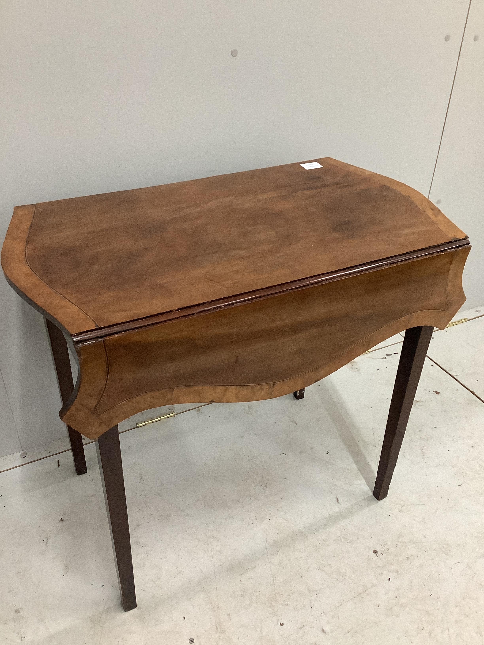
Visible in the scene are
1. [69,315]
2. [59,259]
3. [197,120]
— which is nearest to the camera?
[69,315]

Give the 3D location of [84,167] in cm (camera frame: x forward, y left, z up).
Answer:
(114, 36, 36)

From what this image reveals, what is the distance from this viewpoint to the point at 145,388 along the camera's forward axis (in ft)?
2.41

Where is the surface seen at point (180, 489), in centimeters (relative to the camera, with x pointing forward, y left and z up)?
(131, 16, -44)

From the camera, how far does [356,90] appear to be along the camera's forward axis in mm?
1361

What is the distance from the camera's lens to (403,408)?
111 cm

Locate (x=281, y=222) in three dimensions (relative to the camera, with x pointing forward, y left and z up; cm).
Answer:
(93, -7, 19)

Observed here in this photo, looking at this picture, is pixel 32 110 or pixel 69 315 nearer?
pixel 69 315

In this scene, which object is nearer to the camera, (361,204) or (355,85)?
(361,204)

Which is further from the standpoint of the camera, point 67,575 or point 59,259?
point 67,575

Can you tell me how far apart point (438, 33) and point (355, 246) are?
926 mm

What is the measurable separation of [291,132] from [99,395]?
95 centimetres

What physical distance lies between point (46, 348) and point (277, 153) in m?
0.81

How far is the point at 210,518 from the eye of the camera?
1.24m

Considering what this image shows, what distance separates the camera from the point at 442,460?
4.56ft

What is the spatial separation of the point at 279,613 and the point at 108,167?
41.9 inches

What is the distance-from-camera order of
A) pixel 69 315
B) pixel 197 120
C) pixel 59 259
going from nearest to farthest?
pixel 69 315
pixel 59 259
pixel 197 120

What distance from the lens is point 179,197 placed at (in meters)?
1.06

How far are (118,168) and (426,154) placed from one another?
99 centimetres

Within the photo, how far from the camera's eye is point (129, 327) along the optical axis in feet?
2.19

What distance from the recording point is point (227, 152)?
4.21ft

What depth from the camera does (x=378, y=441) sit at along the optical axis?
144cm

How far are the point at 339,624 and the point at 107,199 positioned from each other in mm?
1014
